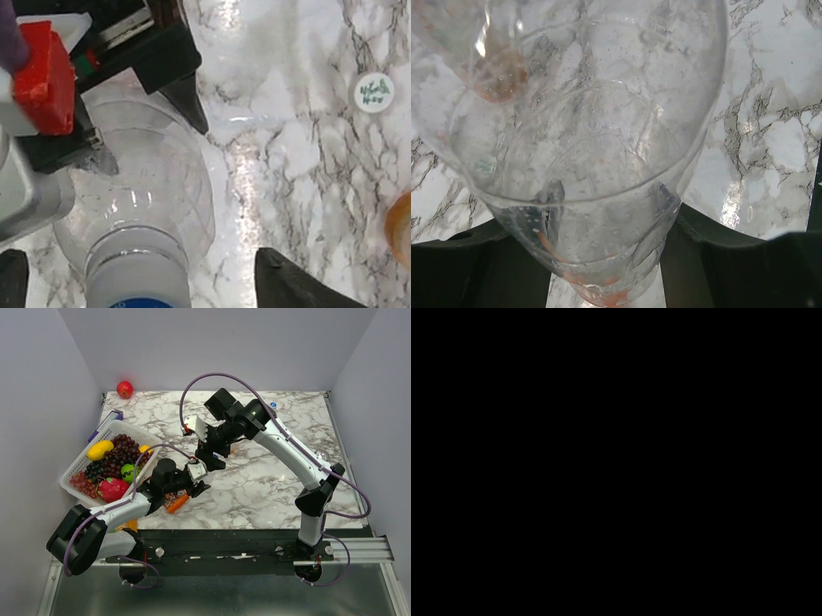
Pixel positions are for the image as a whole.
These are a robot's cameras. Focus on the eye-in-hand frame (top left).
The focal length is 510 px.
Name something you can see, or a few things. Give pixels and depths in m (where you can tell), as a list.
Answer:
- clear bottle [138,190]
- whitish cap [373,91]: 0.377 m

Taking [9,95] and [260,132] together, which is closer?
[9,95]

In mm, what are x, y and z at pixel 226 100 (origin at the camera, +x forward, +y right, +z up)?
(385, 15, 40)

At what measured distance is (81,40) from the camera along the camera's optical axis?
0.536 feet

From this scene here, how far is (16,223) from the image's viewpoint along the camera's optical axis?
0.12 m

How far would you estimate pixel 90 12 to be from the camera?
16.5 cm

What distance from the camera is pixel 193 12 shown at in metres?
0.37

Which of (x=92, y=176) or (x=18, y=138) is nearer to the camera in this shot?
(x=18, y=138)

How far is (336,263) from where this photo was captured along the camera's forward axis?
413 mm

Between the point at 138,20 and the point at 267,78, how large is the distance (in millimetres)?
229

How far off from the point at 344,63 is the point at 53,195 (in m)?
0.30

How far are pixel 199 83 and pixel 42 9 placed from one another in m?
0.21

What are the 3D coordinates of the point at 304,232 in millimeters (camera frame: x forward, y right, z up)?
(407, 78, -63)

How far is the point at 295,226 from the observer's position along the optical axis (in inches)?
15.97

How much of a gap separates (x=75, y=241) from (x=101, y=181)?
0.077 ft

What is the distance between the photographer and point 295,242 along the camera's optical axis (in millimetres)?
408

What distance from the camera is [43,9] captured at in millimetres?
179

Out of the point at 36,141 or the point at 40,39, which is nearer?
the point at 40,39
